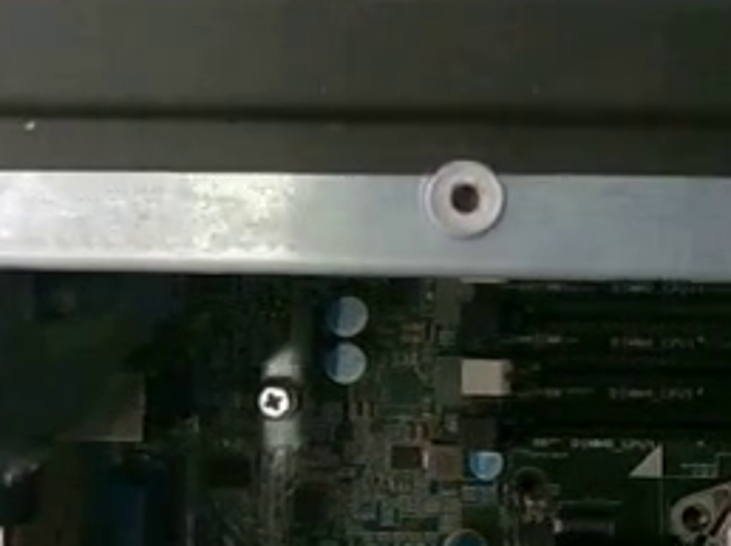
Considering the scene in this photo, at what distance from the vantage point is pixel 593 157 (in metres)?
0.07

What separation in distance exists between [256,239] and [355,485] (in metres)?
0.16

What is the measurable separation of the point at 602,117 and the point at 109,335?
10.9 centimetres

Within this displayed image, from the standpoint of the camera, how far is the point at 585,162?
0.07m

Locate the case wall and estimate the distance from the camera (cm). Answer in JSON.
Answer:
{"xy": [502, 196], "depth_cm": 7.2}

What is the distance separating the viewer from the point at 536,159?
71mm

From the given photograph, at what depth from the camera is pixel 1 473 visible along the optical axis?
0.531 ft

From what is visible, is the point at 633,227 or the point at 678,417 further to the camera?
the point at 678,417

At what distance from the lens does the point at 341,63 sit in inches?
2.83

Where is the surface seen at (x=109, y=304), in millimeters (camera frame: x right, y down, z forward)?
(-34, 4, 160)

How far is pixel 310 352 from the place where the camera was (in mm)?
228

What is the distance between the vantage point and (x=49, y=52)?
0.07 m

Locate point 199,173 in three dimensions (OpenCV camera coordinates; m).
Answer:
(-0.010, -0.007, 0.075)

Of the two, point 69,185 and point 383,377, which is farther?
point 383,377

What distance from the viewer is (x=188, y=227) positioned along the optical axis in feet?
0.25

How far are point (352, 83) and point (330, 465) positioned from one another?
164 mm

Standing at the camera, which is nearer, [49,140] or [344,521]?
[49,140]

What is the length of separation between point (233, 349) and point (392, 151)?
161mm
